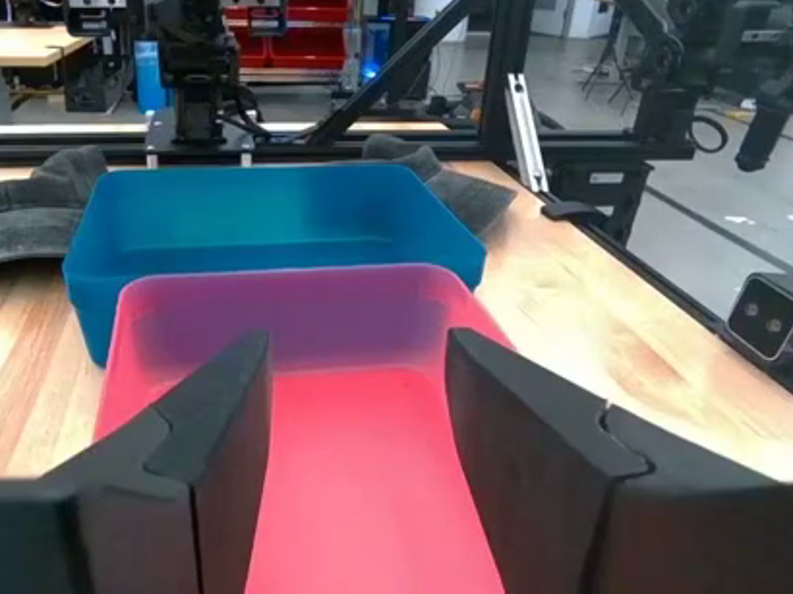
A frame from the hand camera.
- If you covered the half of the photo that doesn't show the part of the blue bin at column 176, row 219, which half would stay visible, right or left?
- left
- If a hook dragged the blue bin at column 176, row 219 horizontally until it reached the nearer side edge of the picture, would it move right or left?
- left
